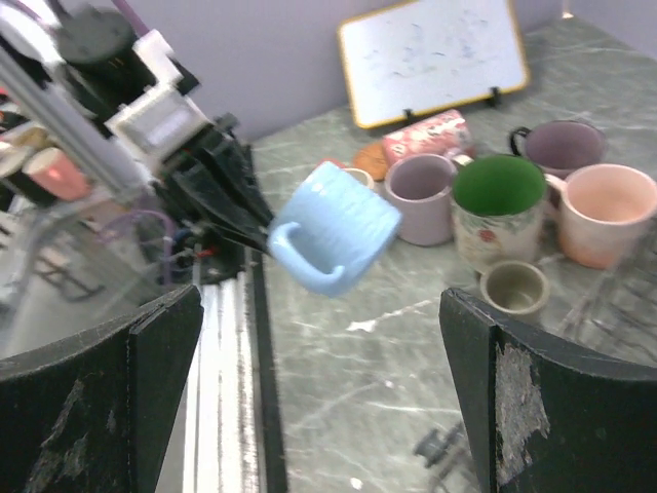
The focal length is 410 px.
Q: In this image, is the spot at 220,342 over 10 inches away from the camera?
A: Yep
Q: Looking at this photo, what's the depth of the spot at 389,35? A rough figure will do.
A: About 29 inches
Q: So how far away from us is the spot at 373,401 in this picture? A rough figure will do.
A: About 18 inches
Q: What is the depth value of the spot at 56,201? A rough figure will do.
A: About 37 inches
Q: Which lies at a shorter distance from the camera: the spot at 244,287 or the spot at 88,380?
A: The spot at 88,380
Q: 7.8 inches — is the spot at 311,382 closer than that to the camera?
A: Nope
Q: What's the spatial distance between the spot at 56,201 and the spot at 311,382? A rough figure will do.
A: About 33 inches
